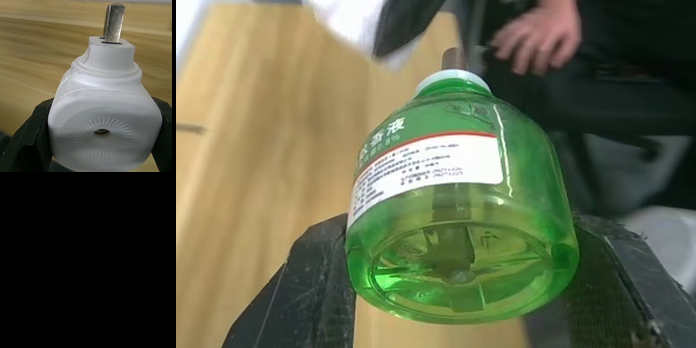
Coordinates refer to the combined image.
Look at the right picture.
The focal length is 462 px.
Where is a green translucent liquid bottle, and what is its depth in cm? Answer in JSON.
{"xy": [454, 213], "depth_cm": 7.2}
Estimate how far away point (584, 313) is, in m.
0.080
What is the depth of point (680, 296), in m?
0.063
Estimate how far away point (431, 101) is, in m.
0.089
